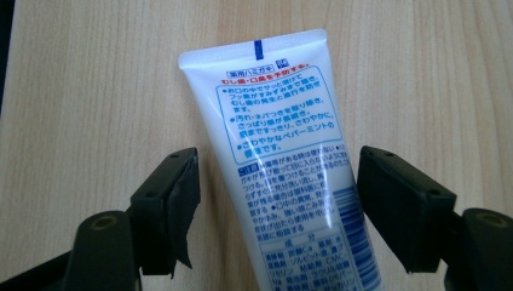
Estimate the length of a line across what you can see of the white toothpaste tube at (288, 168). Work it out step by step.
Actual span ≈ 4.3 cm
Endpoints: (226, 183), (347, 156)
Apparent span = √((347 - 226)² + (183 - 156)²) = 124 px
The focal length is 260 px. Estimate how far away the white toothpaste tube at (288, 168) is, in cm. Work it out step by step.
Depth = focal length × actual span / apparent span = 260 × 4.3 / 124 = 9.0 cm
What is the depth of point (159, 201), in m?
0.061
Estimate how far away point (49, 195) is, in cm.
10.3
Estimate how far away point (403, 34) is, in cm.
12.3
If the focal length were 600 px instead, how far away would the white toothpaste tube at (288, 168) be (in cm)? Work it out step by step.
Depth = focal length × actual span / apparent span = 600 × 4.3 / 124 = 20.8 cm
